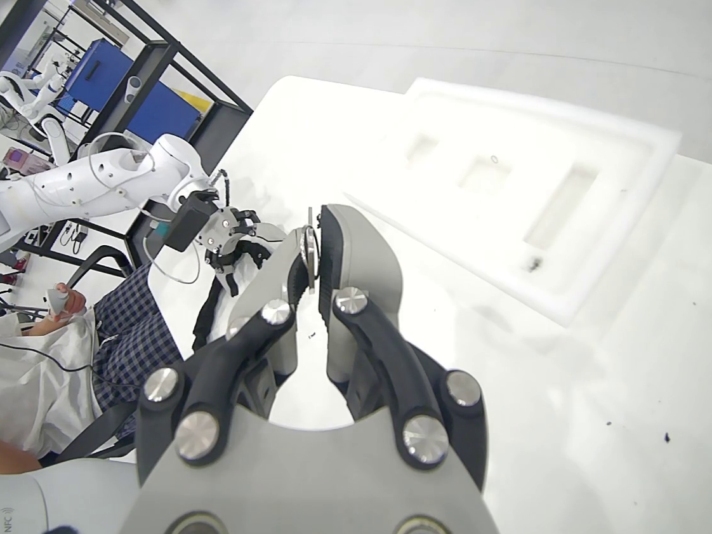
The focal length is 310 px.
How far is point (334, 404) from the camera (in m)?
0.375
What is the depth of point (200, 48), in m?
2.840
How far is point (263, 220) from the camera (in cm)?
57.2
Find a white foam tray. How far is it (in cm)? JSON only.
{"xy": [531, 192], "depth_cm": 31.1}
